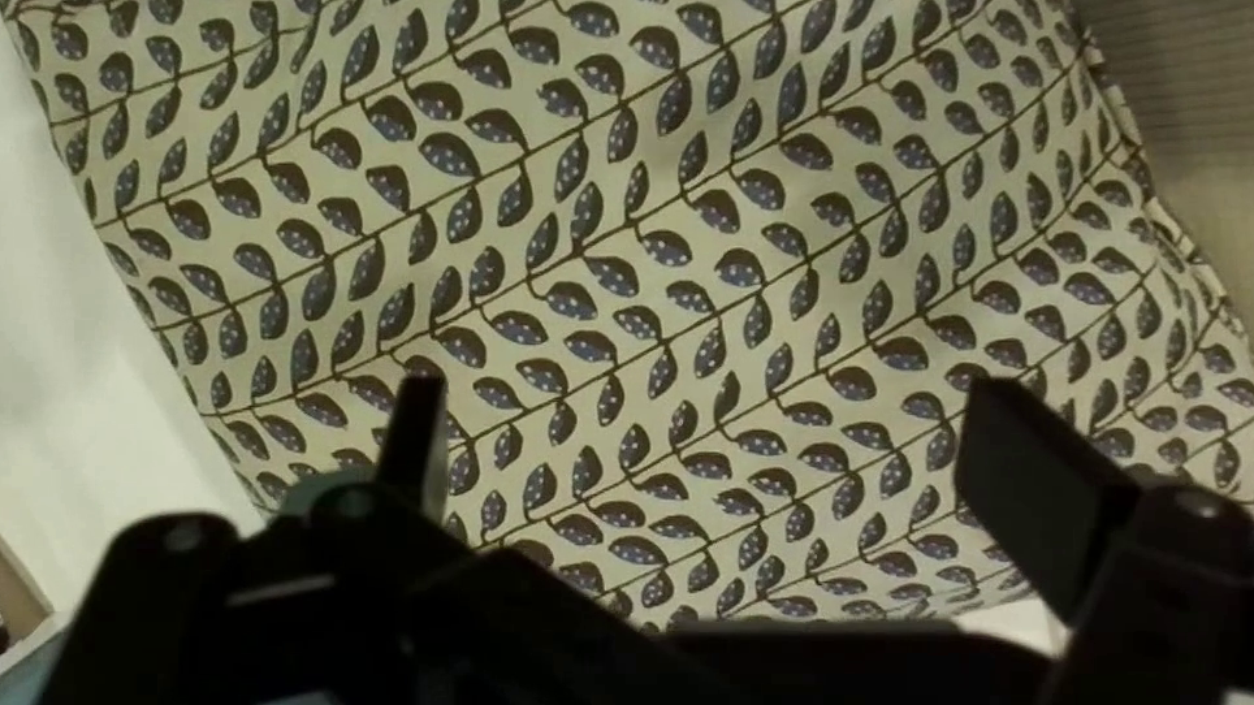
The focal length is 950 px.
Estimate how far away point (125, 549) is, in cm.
10.6
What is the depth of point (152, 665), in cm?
8.8
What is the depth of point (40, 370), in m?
0.521
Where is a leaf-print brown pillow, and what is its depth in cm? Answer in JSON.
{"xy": [588, 194], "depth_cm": 34.0}
